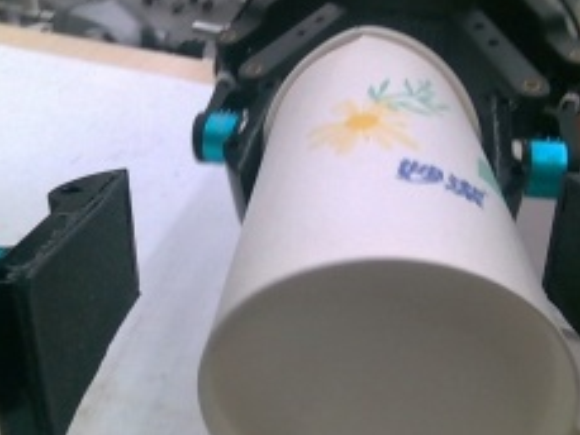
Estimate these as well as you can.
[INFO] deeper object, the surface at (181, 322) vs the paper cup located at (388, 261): The surface at (181, 322)
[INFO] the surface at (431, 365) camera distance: 7.9 cm
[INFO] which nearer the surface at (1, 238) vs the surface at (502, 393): The surface at (502, 393)
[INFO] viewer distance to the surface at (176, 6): 297.5 cm
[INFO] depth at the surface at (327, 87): 11.2 cm
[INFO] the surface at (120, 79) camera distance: 50.1 cm
